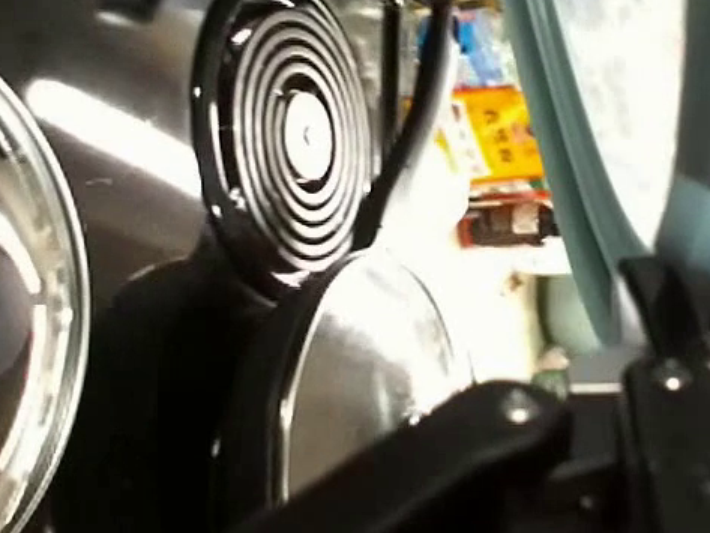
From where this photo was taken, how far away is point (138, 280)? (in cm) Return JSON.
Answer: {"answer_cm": 60.3}
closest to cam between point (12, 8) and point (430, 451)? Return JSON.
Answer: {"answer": "point (430, 451)"}
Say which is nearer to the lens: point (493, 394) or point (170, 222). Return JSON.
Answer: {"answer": "point (493, 394)"}
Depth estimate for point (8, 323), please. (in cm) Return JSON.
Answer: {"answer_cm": 31.6}
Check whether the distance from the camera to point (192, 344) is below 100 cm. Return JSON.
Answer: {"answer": true}
